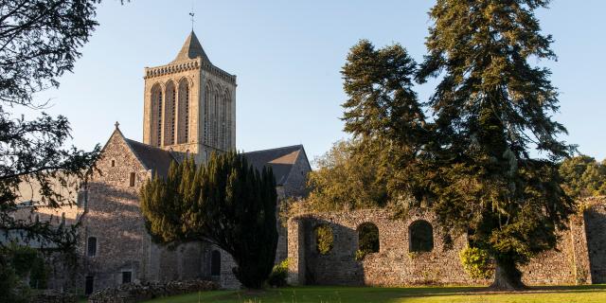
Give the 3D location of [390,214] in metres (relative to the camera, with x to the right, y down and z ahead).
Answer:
(3.84, 2.76, 24.83)

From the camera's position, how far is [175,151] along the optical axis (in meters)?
44.7

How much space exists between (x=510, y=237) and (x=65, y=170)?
13.1 metres

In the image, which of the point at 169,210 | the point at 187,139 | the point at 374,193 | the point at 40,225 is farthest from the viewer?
the point at 187,139

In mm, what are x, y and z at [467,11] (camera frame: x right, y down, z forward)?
(5570, -4735, 19219)

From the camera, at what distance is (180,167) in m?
24.3

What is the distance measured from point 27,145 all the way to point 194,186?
12175mm

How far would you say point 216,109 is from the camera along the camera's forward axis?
164 ft

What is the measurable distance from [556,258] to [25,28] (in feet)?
66.3

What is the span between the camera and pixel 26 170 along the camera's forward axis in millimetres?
9688

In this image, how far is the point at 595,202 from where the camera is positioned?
72.9 feet

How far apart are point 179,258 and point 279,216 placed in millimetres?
6649

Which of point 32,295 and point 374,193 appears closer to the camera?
point 32,295

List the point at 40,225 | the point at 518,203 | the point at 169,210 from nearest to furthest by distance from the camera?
the point at 40,225, the point at 518,203, the point at 169,210

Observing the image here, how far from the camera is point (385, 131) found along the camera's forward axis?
19.8 m

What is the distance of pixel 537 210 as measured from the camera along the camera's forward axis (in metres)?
17.2

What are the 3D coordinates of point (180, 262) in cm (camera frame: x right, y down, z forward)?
(-743, 674, 3434)

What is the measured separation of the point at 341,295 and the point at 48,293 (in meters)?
16.0

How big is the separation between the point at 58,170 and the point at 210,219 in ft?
37.7

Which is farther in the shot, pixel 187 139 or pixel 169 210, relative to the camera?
pixel 187 139

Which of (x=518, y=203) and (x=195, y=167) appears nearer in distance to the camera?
(x=518, y=203)

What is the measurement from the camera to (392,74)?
2055cm

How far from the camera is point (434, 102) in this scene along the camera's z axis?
19969 millimetres
